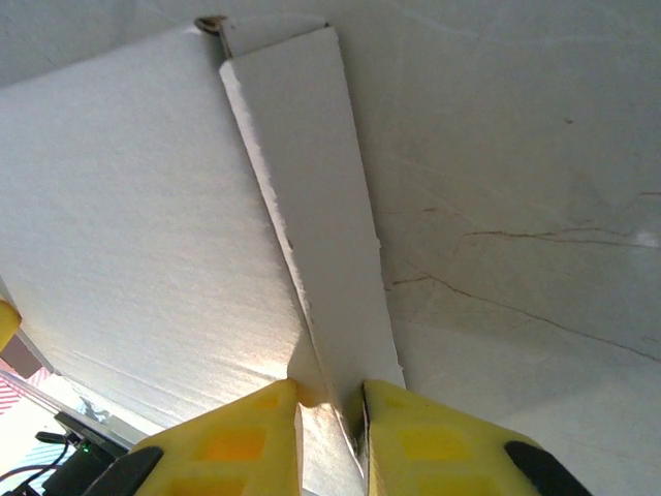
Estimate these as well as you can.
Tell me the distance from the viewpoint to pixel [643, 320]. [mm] 72 millimetres.
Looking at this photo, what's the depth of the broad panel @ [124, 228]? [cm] 9.4 centimetres.
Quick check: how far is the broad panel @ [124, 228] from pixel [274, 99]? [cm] 5.5 centimetres.
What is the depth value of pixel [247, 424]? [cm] 7.1 centimetres.
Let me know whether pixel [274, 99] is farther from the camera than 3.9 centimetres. Yes.
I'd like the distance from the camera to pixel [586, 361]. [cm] 8.3 centimetres.
